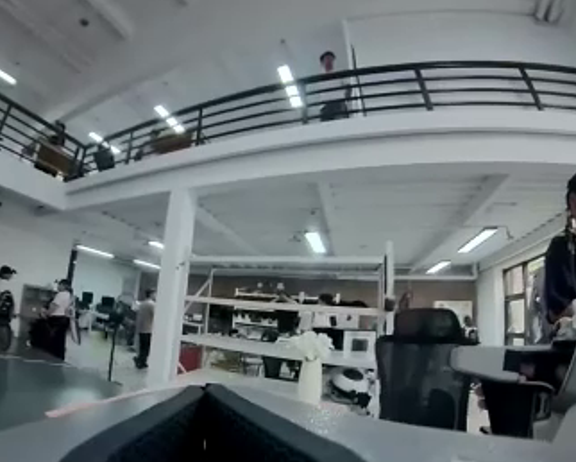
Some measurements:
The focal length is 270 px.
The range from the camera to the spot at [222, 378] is 2.50 m.
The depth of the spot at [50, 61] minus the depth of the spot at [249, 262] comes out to 1.53 m.
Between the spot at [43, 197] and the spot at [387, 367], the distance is 4.59 m.
